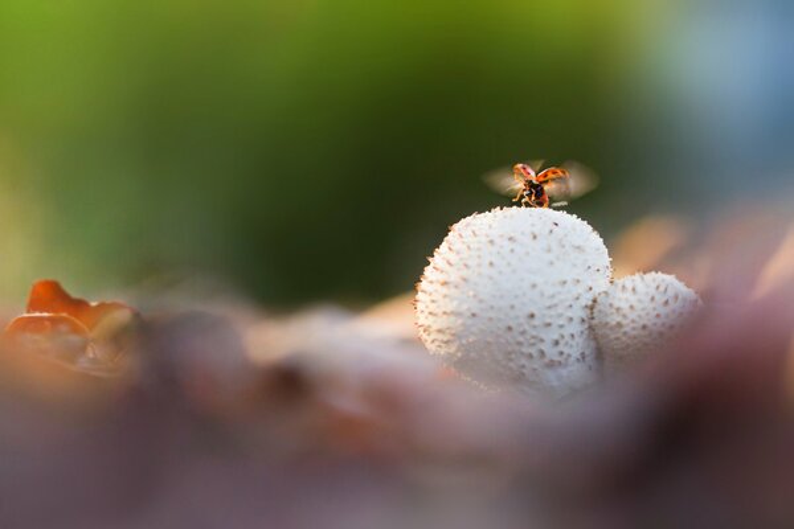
Query: Could you estimate how far the small puffball mushroom near (x=515, y=299) is from the camera?
Result: 24.1cm
Query: Give me the depth of the spot at pixel (x=134, y=89).
Result: 26.5cm
Query: Now determine: the spot at pixel (x=168, y=140) or the spot at pixel (x=621, y=437), which is farther from the camera?
Result: the spot at pixel (x=168, y=140)
Query: How far is the small puffball mushroom near (x=515, y=299) from the spot at pixel (x=134, y=89)?
Result: 8.6cm
Query: Does the gap between the lens and the spot at pixel (x=72, y=187) exceed 60cm? (yes/no)
Result: no
Query: What's the 3D distance the spot at pixel (x=621, y=437) to the spot at pixel (x=72, y=187)?
Result: 15.6cm
